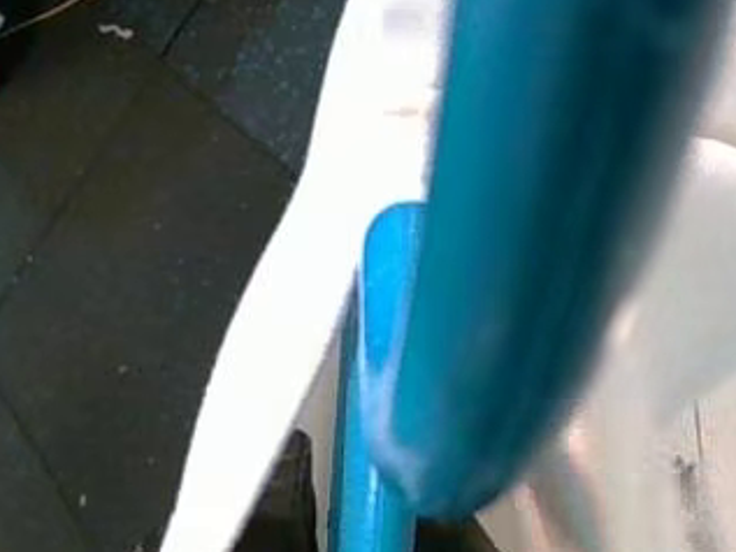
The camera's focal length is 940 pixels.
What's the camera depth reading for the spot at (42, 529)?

about 1021 millimetres

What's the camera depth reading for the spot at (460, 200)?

about 58 millimetres

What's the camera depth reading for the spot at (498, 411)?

about 58 millimetres

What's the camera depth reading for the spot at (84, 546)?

about 985 millimetres

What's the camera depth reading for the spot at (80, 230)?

about 1104 millimetres

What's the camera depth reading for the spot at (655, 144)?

about 58 millimetres

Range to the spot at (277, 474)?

about 82 millimetres

